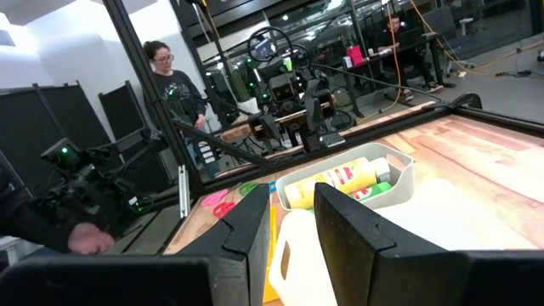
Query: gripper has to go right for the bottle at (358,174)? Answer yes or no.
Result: yes
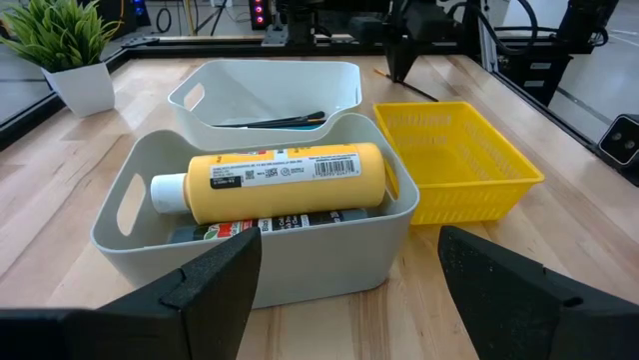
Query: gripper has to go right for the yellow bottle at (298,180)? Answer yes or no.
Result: no
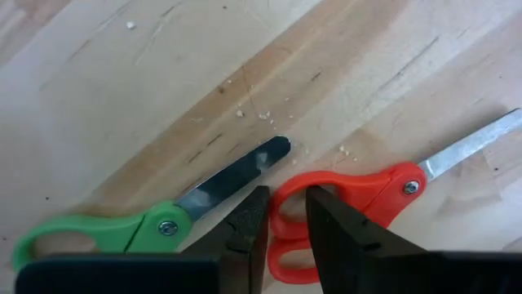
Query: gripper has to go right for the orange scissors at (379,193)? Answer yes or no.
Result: yes
